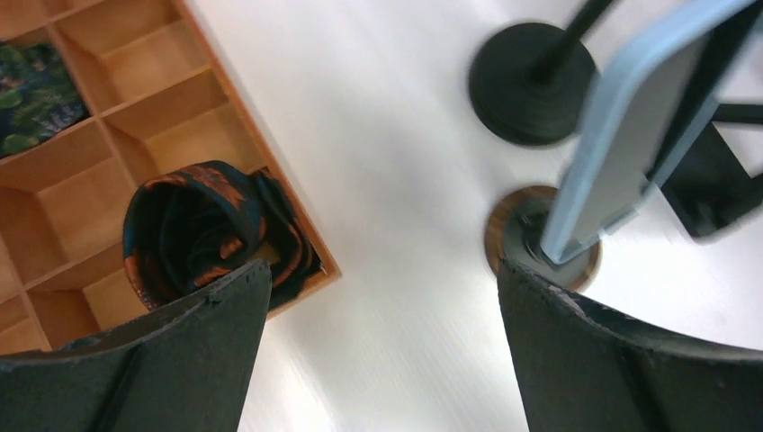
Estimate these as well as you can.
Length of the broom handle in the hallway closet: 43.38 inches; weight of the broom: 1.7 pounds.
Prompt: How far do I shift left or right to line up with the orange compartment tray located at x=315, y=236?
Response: left: 44 mm

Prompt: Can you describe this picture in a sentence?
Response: A gripper's two dark fingers are held over a white table with a divided tray containing dark patterned fabric on the left and some stands with round bases on the right.

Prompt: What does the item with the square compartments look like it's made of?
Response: It looks like it's made of wood.

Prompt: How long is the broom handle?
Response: 43.38 inches

